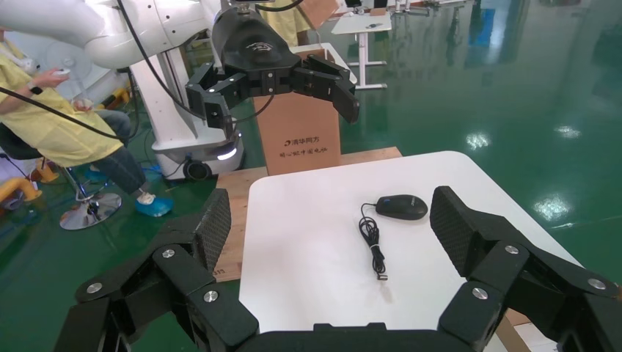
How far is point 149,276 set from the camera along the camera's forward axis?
97mm

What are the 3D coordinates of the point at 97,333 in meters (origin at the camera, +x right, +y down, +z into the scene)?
(-0.049, 0.035, 0.072)

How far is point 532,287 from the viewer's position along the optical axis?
0.309ft

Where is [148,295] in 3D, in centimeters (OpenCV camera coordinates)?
(-4.8, 3.4, 9.3)

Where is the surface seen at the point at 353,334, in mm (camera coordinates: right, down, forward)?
(9, 33, 68)

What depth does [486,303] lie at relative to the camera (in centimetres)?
7.6

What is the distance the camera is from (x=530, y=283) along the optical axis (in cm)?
9.4

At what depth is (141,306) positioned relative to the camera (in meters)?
0.092

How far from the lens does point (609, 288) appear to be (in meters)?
0.085

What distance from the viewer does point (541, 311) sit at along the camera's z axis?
0.095m

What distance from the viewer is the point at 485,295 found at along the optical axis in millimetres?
79

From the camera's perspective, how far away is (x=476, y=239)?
11.2cm
